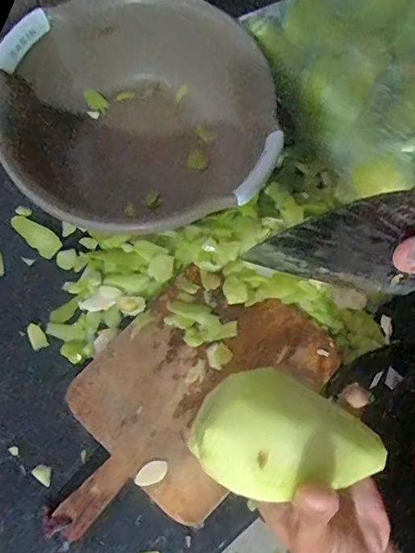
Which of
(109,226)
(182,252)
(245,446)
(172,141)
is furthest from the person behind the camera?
(172,141)

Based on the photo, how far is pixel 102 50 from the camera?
0.731 metres

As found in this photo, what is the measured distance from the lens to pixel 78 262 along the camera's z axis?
707mm

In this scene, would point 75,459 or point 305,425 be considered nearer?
point 305,425

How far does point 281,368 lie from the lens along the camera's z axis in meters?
0.618

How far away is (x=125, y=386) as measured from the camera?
2.029ft

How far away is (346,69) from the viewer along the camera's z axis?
61.3 centimetres

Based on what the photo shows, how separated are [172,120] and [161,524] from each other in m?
0.562

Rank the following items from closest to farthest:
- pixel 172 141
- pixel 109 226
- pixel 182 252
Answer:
1. pixel 109 226
2. pixel 182 252
3. pixel 172 141

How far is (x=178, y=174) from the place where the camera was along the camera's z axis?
0.747 metres

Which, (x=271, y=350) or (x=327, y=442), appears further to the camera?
(x=271, y=350)

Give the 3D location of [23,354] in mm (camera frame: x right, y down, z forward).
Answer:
(-246, 105, 669)

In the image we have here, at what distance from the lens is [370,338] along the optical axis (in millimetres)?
650

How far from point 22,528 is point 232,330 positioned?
34.5 cm

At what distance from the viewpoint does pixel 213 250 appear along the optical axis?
0.667m

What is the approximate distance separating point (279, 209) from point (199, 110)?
0.664 ft

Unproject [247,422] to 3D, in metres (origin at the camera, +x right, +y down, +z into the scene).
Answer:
(0.021, 0.079, 0.262)

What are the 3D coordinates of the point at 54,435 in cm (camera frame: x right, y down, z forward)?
(-19.4, 20.3, 62.9)

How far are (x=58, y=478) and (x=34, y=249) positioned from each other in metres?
0.314

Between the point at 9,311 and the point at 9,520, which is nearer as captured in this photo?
the point at 9,520

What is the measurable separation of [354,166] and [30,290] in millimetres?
463

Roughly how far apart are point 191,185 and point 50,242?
0.720 feet

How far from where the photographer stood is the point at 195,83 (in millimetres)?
737
